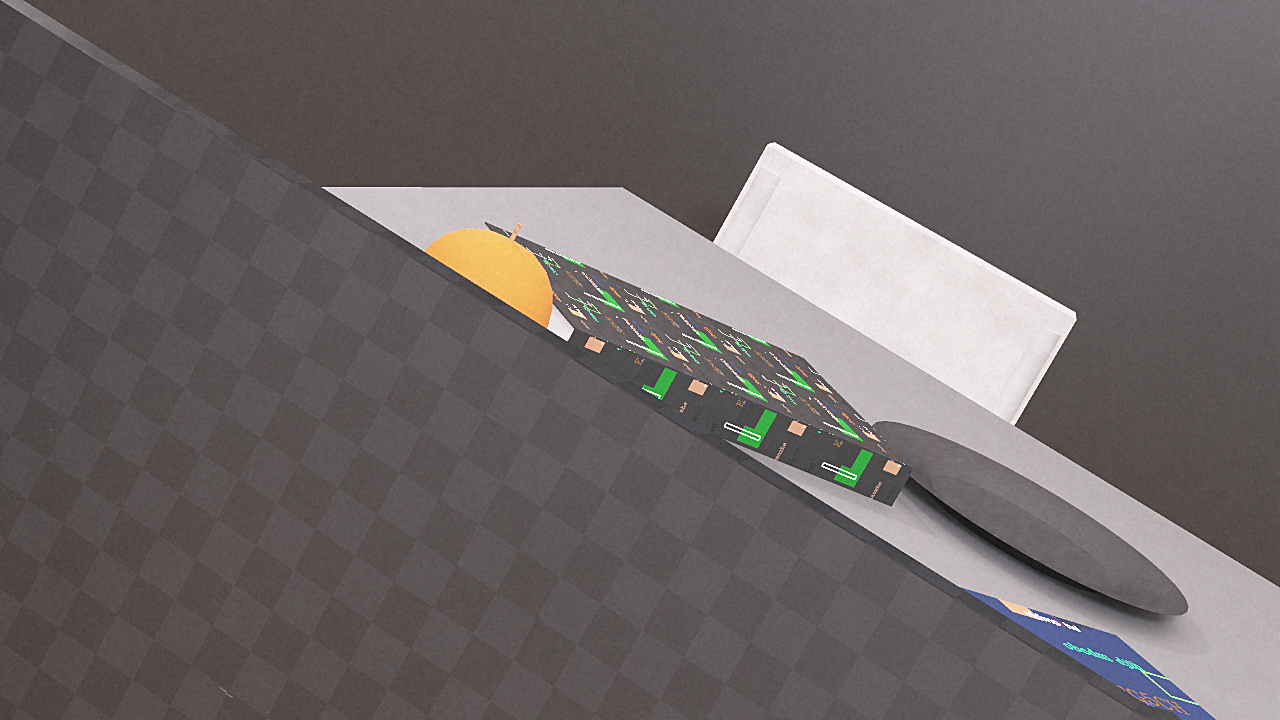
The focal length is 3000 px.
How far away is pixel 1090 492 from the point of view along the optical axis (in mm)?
2134

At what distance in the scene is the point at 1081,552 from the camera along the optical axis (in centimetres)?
190.3

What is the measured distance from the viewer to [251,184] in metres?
1.062

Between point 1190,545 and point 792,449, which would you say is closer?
point 792,449

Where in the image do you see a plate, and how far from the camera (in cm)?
(1031, 521), 191.2 cm

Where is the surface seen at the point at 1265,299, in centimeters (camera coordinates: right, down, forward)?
(94.9, -9.2, 455.9)

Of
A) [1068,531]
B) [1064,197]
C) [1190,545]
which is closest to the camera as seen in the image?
[1068,531]

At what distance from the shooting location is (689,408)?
1.689m

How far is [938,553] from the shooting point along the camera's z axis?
67.55 inches

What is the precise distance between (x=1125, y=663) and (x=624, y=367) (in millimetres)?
397

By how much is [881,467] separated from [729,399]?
11.3cm

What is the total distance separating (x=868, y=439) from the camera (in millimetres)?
1770

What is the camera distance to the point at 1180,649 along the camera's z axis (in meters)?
1.809

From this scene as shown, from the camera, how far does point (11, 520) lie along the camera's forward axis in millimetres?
1099

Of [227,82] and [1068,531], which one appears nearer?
[1068,531]

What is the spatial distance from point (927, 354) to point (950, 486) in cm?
170.3

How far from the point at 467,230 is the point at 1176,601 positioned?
57.4 cm

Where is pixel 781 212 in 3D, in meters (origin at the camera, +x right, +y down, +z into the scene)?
(0.169, -0.176, 3.580)
